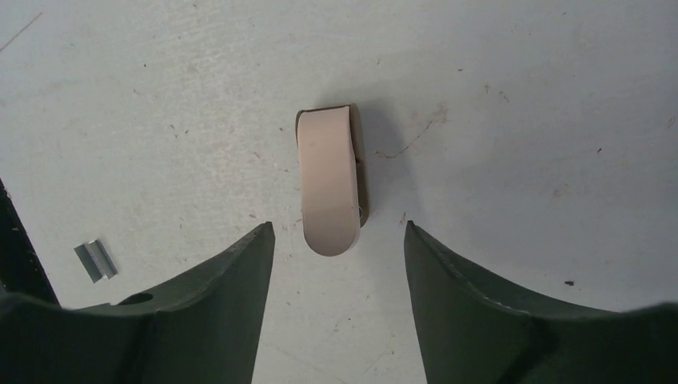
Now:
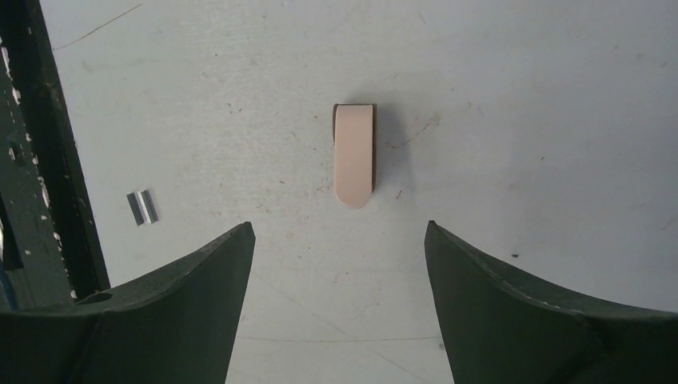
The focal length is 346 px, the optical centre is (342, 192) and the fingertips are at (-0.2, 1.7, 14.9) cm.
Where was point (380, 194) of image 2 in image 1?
[377, 220]
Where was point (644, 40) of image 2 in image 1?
out of view
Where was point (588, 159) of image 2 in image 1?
[667, 145]
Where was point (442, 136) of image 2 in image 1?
[453, 135]
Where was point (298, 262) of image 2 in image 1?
[288, 309]
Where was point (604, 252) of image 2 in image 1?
out of view
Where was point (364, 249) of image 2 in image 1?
[367, 289]
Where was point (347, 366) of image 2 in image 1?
out of view
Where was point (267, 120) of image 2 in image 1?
[221, 141]
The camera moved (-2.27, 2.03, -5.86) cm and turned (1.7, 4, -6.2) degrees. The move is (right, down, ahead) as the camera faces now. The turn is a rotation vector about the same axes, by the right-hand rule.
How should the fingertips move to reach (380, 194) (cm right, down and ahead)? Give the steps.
Match in image 1: (377, 220)
Lens distortion: small
With the camera's turn undone = (377, 220) rotated by (-1.7, -4, 6.2) degrees = (349, 233)
Disparity in y = 233 − 194 = 39 px
Pixels from centre = 233 − 192 = 41 px
Depth = (focal length × move down − pixels from centre × move ahead) / disparity = (346 × 2.03 − 41 × (-5.86)) / 39 = (702.38 − (-240.26)) / 39 = 942.64 / 39 = 24.2 cm
Right of the camera = (x − centre x) × depth / focal length = (380 − 342) × 24.2 / 346 = 2.7 cm
Down from the camera = (y − centre y) × depth / focal length = (194 − 192) × 24.2 / 346 = 0.1 cm
Offset = (right, down, depth) − fingertips = (2.7, 0.1, 24.2) − (-0.2, 1.7, 14.9) = (2.9, -1.6, 9.3) cm
If I closed now, would that point be between the fingertips? no
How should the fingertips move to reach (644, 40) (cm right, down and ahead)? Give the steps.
Match in image 1: out of view, so can't triangulate
Estimated depth ≈ 20.5 cm
Right of the camera ≈ 18.2 cm
Down from the camera ≈ -9.1 cm
Offset = (right, down, depth) − fingertips = (18.2, -9.1, 20.5) − (-0.2, 1.7, 14.9) = (18.4, -10.8, 5.6) cm
If I closed now, would that point be between the fingertips? no
